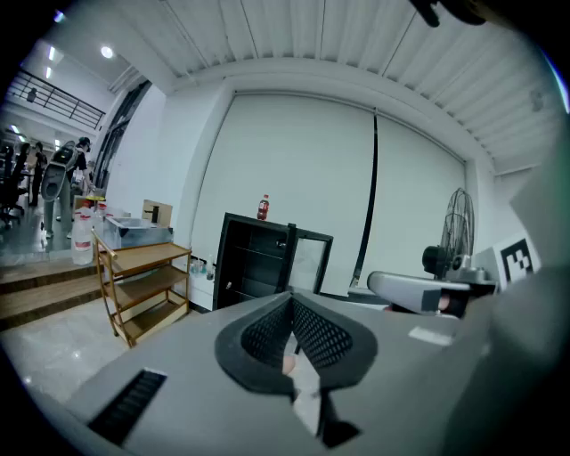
the spot at (192,314) distance from viewpoint:
103.1 centimeters.
camera-to-fridge at pixel (253,264) distance:
95.9 centimeters.
depth at the spot at (222,232):
67.2 centimeters.
depth at the spot at (357,280):
116.3 centimeters.
depth separation the spot at (248,257) to the spot at (354,158):
20.2 centimeters.
depth at the spot at (388,206):
111.3 centimeters.
the spot at (228,136) distance from viewpoint:
127.7 centimeters.
